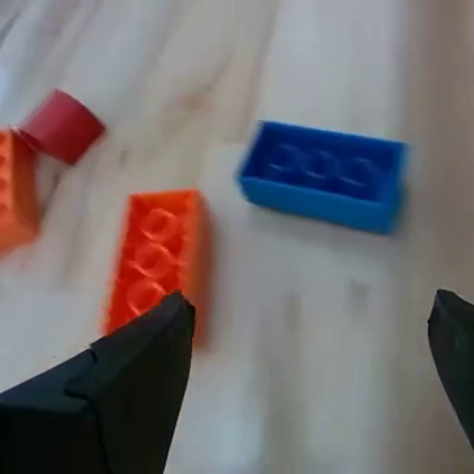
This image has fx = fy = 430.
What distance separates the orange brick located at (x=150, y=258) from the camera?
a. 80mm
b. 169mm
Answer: b
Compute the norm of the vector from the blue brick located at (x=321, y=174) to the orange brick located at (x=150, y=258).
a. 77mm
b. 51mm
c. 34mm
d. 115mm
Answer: a
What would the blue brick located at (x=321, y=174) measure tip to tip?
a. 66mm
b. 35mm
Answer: a
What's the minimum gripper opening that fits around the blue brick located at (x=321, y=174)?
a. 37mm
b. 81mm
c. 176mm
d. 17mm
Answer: a
